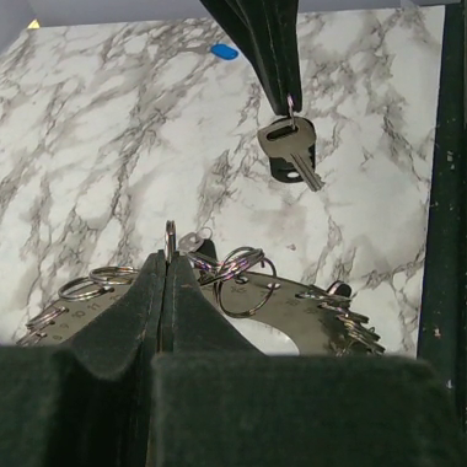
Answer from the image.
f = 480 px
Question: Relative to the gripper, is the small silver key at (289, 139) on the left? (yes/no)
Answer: no

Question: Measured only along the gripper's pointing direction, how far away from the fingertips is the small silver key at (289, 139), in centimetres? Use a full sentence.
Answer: Looking down the gripper's axis, the fingertips are behind the small silver key at (289, 139) by 7.9 cm.

